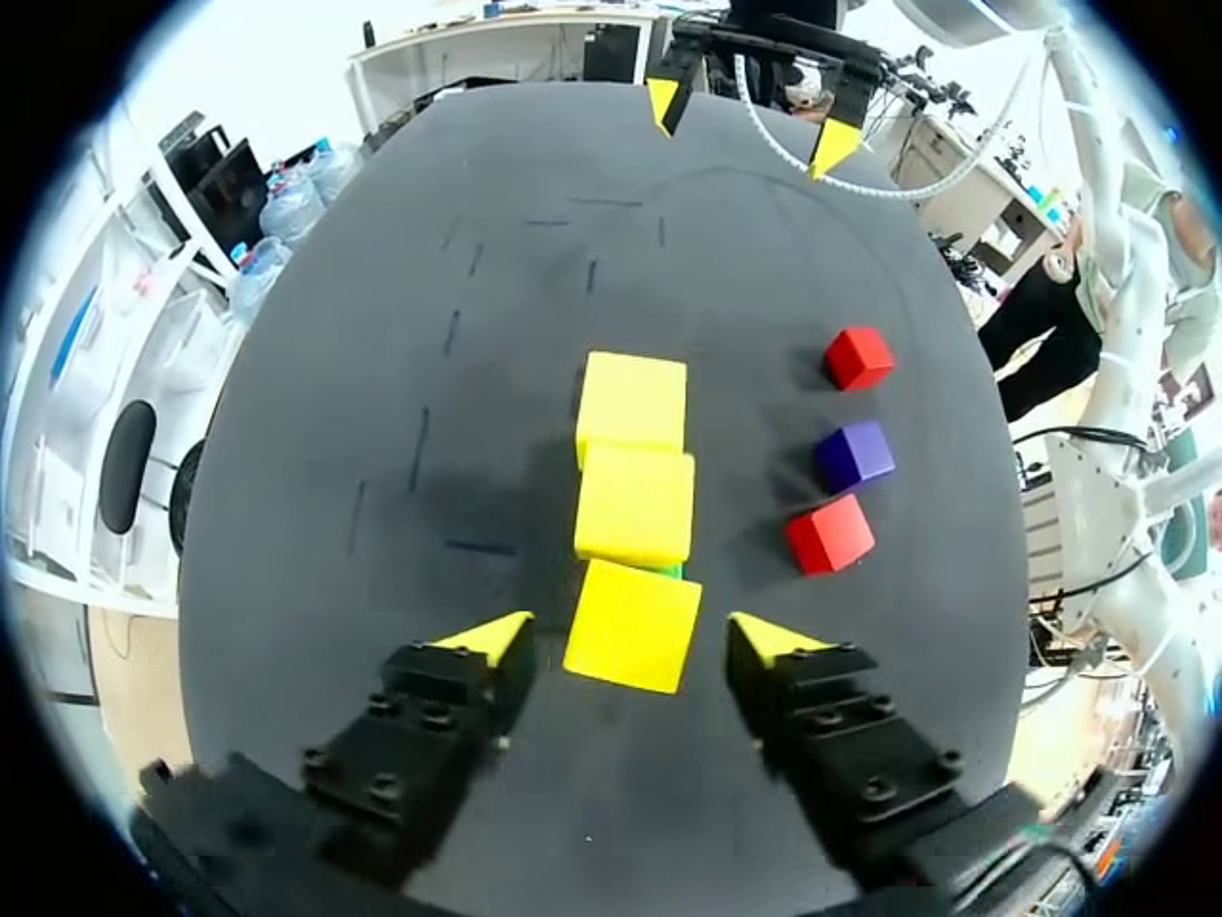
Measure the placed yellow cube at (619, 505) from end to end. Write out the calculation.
Actual size: about 3.1 cm
Edge pixels: (578, 500), (692, 514)
Apparent size = sqrt((692 - 578)^2 + (514 - 500)^2) = 115 px
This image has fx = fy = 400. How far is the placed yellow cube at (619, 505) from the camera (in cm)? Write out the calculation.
Distance from the camera = focal length * actual size / apparent size = 400 * 3.1 / 115 = 10.8 cm
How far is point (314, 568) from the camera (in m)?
0.17
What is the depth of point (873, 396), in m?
0.24
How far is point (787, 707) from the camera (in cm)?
6.5
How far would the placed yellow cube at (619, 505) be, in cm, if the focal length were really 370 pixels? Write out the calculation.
Distance from the camera = focal length * actual size / apparent size = 370 * 3.1 / 115 = 10.0 cm
